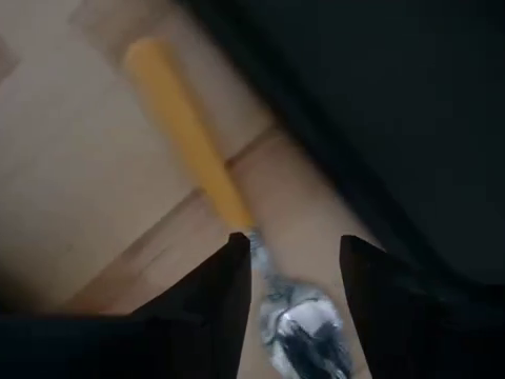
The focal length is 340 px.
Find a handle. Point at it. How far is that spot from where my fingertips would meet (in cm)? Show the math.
Where the fingertips would meet: at (300, 252), depth: about 11.0 cm
Handle: at (169, 101), depth: about 16.0 cm
Forward = object depth - fingertip depth = 16.0 - 11.0 = 5.0 cm
Right of the fingertips: about -5.7 cm
Down from the fingertips: about -6.2 cm
Straight-line distance = sqrt(forward^2 + right^2 + down^2) = sqrt(5.0^2 + (-5.7)^2 + (-6.2)^2) = 9.8 cm
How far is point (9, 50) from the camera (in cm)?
15.1
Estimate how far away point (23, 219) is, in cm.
16.9
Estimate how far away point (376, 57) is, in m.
0.161
